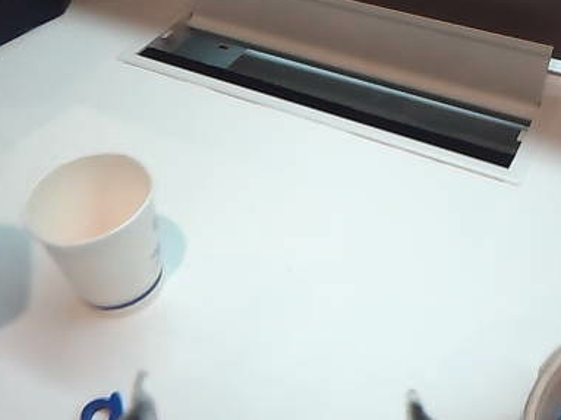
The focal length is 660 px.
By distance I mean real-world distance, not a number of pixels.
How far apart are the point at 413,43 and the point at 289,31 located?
131mm

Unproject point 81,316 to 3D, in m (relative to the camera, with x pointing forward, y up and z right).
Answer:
(0.446, -0.067, -0.126)

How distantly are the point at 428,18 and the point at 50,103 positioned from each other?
0.343m

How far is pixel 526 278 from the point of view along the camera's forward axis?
43.1 cm

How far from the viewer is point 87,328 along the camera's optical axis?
0.439 meters

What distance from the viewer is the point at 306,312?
430mm

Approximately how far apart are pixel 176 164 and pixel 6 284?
0.148 metres

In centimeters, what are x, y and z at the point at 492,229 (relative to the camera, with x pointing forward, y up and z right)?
(46.3, -1.4, 15.0)

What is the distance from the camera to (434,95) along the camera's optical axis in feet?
1.882

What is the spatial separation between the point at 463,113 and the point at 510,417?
27.0cm

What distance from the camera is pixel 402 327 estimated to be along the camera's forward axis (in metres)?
0.416

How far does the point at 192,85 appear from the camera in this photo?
0.611m

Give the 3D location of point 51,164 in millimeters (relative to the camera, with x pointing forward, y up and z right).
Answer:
(551, 37, -182)

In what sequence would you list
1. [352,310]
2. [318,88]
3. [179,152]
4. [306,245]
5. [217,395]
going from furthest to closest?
[318,88] → [179,152] → [306,245] → [352,310] → [217,395]

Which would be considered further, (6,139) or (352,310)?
(6,139)

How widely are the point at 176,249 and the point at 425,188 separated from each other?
0.615 ft

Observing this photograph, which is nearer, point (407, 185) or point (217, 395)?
point (217, 395)

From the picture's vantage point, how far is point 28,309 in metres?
0.454

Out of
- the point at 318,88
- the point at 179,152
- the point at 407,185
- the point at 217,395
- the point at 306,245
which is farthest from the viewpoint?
the point at 318,88

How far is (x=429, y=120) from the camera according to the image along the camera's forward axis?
551mm

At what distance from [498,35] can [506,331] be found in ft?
0.846

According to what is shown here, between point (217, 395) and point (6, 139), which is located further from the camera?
point (6, 139)

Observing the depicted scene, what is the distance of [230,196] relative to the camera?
1.669 feet
